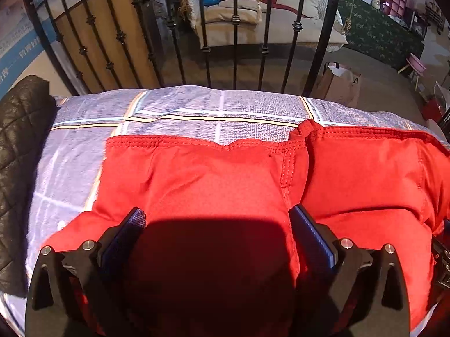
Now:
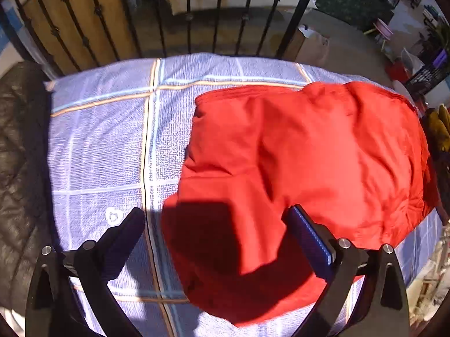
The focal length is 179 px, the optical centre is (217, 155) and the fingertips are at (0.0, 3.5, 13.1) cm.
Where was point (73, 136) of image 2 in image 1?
[58, 151]
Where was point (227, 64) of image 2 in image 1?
[207, 97]
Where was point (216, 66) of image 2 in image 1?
[194, 99]
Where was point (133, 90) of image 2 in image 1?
[111, 118]
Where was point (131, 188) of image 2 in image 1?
[79, 210]
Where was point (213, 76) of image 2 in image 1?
[186, 109]
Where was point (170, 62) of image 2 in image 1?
[152, 93]
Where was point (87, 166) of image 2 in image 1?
[59, 180]
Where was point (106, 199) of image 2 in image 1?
[61, 213]
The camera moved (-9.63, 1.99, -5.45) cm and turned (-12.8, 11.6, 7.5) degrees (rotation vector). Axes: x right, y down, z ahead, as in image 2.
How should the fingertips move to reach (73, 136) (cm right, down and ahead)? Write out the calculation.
Match in image 1: (58, 151)
Lens distortion: too large to triangulate
Depth by eye ≈ 21.5 cm
Right of the camera ≈ -22.9 cm
Down from the camera ≈ -3.0 cm
Offset = (right, down, depth) - fingertips = (-22.9, -3.0, 21.5) - (0.0, 3.5, 13.1) = (-22.9, -6.5, 8.4) cm
If I closed now, would that point be between the fingertips? no
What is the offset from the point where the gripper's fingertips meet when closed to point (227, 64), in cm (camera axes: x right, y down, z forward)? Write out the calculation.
Match in image 1: (207, 97)
Lens distortion: small
With the camera's turn undone = (207, 97) rotated by (12.8, -11.6, -7.5) degrees = (155, 50)
Disparity in x = 155 - 227 = -72 px
Pixels from centre = 155 - 217 = -62 px
Depth = (focal length · move right - pixels from centre · move ahead) / disparity = (179 · (-9.63) - (-62) · (-5.45)) / (-72) = (-1723.77 - 337.9) / (-72) = -2061.67 / (-72) = 28.6 cm
Right of the camera ≈ 1.8 cm
Down from the camera ≈ -15.9 cm
Offset = (right, down, depth) - fingertips = (1.8, -15.9, 28.6) - (0.0, 3.5, 13.1) = (1.8, -19.4, 15.5) cm
If I closed now, would that point be between the fingertips? no
